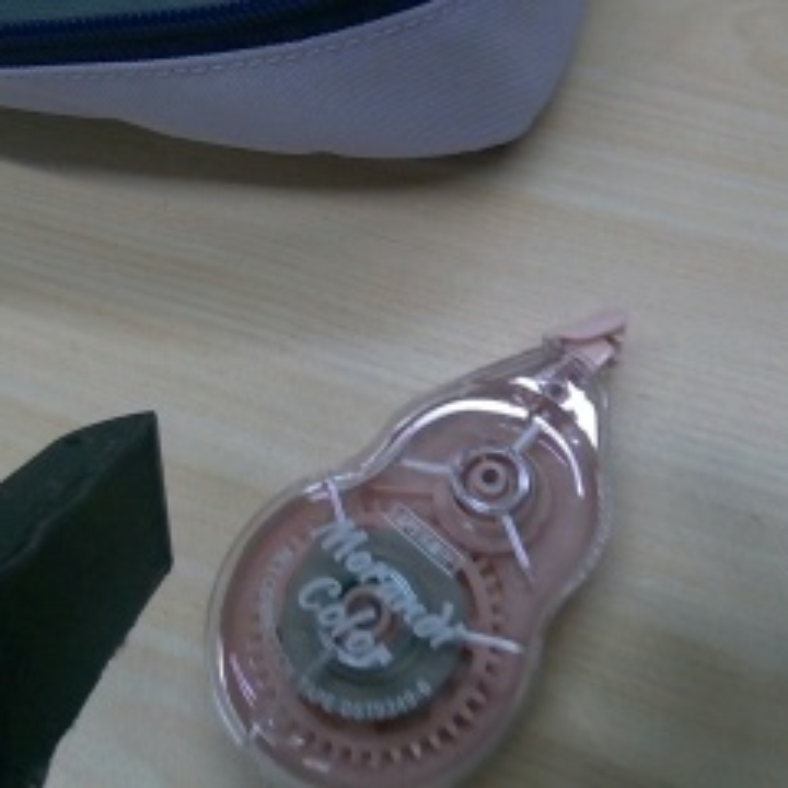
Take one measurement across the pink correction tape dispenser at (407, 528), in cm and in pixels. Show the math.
Real span ≈ 4.3 cm
Endpoints: (313, 480), (561, 607)
Span in pixels = √((561 − 313)² + (607 − 480)²) = 279 px
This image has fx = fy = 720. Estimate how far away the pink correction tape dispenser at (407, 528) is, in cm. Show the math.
Depth = focal length × real span / span in pixels = 720 × 4.3 / 279 = 11.1 cm
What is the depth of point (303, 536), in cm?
10.9
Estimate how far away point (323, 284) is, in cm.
15.5
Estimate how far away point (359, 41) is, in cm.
12.6
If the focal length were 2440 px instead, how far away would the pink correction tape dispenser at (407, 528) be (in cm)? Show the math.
Depth = focal length × real span / span in pixels = 2440 × 4.3 / 279 = 37.6 cm
